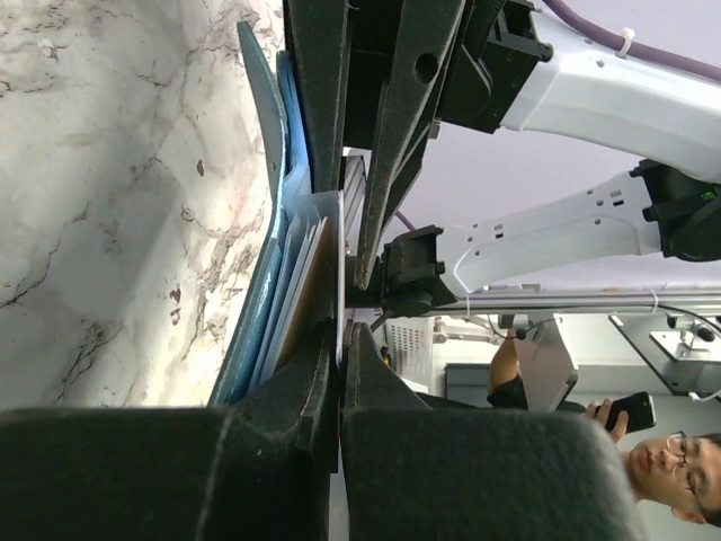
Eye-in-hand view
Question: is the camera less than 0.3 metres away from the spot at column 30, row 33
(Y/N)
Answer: Y

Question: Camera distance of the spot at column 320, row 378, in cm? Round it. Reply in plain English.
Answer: The spot at column 320, row 378 lies at roughly 9 centimetres from the camera.

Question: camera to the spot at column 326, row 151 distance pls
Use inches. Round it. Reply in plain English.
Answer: The distance between the lens and the spot at column 326, row 151 is 6 inches.

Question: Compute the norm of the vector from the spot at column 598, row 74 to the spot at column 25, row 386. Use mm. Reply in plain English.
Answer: The spot at column 25, row 386 lies at a distance from the spot at column 598, row 74 of about 317 millimetres.

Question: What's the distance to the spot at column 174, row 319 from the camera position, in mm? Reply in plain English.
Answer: The depth of the spot at column 174, row 319 is 235 millimetres.

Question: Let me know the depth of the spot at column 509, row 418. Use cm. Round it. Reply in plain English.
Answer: Measured from the camera, the spot at column 509, row 418 is 3 centimetres away.

